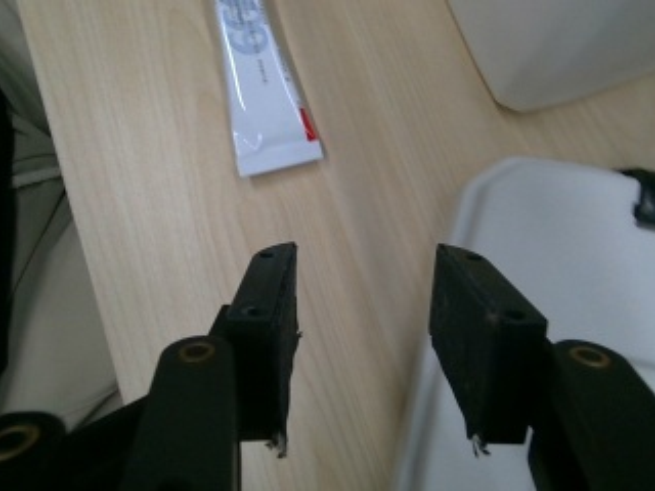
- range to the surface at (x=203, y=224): 184 mm
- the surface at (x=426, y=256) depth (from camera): 180 mm
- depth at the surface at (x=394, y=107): 189 mm
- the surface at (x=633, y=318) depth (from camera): 168 mm
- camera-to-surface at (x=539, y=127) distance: 185 mm
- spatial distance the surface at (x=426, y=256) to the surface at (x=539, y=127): 72 mm
